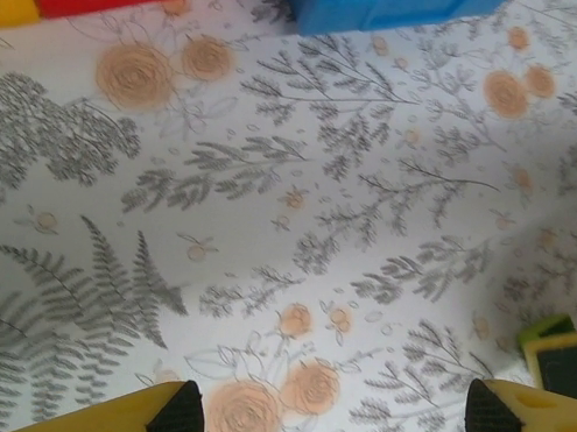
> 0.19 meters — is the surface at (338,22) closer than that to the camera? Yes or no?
No.
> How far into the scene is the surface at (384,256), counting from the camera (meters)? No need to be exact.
0.28 meters.
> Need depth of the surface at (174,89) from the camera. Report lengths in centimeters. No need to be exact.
27 centimeters.
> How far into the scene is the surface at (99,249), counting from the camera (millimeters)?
236 millimeters.
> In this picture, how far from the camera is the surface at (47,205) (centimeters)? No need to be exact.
23 centimeters.
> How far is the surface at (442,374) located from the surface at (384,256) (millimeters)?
81 millimeters.
